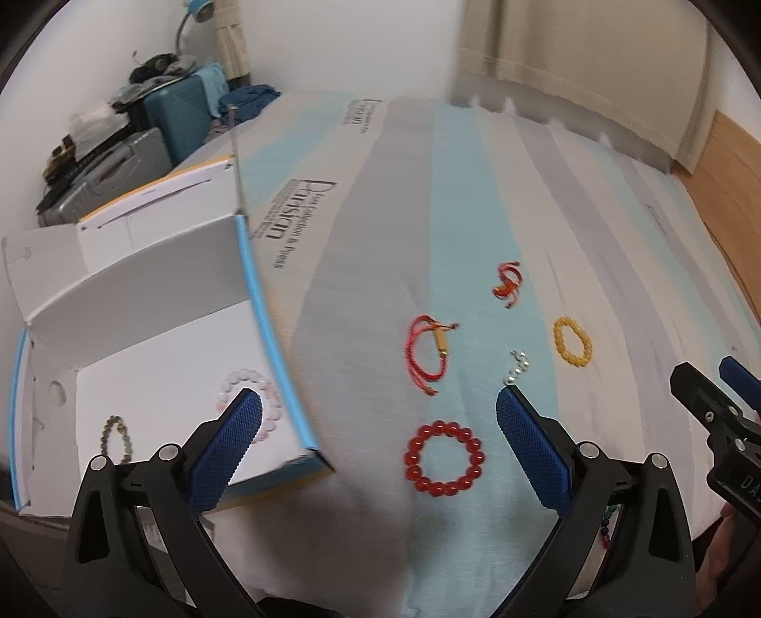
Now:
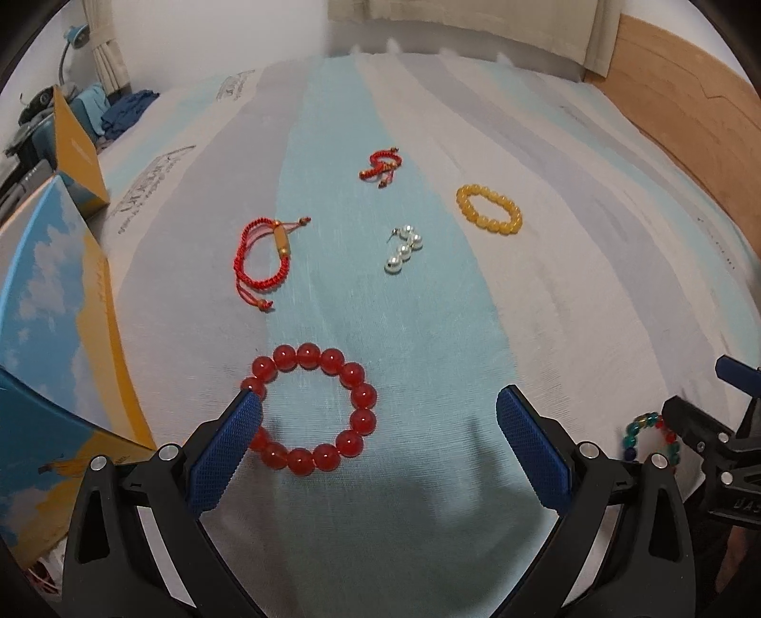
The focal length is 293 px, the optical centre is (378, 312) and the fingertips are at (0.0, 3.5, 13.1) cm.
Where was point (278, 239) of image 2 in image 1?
[439, 339]
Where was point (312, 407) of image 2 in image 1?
[448, 459]
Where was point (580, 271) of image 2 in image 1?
[616, 401]
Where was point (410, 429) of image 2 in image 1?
[497, 480]
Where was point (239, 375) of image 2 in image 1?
[409, 433]
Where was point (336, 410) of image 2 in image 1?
[461, 463]
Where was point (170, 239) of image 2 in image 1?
[340, 301]
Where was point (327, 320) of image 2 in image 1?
[465, 408]
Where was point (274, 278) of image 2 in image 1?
[439, 374]
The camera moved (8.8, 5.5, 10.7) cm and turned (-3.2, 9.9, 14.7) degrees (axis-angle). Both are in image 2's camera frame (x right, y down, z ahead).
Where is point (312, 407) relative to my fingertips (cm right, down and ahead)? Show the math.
Match in image 1: (448, 459)
Lens distortion: too large to triangulate
Estimated depth: about 14.5 cm
Right of the camera: about -3.5 cm
Down from the camera: about 5.0 cm
From the fingertips = (right, down, depth) - fingertips = (-3.5, 5.0, 14.5) - (0.0, 3.5, 13.1) = (-3.5, 1.5, 1.4) cm
If I closed now, would that point be between the fingertips? no
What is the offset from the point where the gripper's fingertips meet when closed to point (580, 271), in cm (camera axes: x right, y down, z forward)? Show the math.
Match in image 1: (616, 401)
Lens distortion: too large to triangulate
Estimated depth: about 20.1 cm
Right of the camera: about 17.0 cm
Down from the camera: about -3.4 cm
From the fingertips = (right, down, depth) - fingertips = (17.0, -3.4, 20.1) - (0.0, 3.5, 13.1) = (17.0, -6.9, 7.0) cm
If I closed now, would that point be between the fingertips? no
